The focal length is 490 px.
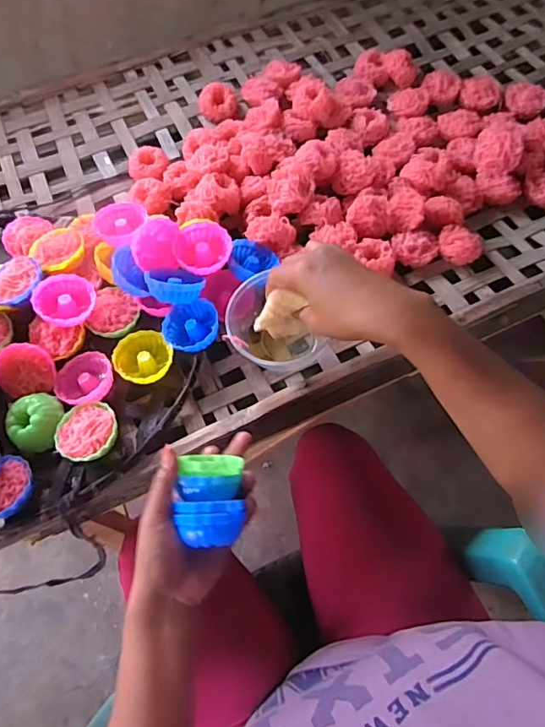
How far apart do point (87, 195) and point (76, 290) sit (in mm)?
187

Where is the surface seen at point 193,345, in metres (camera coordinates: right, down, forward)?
(-0.083, -0.018, 0.512)

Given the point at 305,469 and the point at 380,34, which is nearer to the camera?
the point at 305,469

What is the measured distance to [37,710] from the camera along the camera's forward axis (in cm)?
91.6

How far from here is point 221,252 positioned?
21.11 inches

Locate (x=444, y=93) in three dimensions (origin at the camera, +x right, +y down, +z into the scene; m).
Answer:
(0.242, -0.379, 0.709)

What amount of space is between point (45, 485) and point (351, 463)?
364mm

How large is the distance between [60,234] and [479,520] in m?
0.96

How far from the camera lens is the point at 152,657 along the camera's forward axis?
370 millimetres

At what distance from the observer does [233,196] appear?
1.947 ft

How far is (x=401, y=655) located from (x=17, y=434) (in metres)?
0.39

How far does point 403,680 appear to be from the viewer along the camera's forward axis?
310 millimetres

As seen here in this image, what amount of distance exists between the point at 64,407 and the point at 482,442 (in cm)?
39.9

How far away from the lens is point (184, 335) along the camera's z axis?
20.87 inches

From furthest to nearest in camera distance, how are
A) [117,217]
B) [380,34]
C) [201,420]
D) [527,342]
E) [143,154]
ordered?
[527,342]
[380,34]
[143,154]
[117,217]
[201,420]

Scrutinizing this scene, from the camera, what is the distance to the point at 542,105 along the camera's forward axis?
69.0 cm

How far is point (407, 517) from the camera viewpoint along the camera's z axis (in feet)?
1.94

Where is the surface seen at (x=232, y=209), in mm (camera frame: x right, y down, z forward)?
(-48, -185, 602)

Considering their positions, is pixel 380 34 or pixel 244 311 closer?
pixel 244 311

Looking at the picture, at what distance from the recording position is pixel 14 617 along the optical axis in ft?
3.28

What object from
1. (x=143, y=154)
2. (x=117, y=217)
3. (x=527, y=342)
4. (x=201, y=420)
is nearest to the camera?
(x=201, y=420)

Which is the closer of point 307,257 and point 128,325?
point 307,257

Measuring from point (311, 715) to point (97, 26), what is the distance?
3.297ft
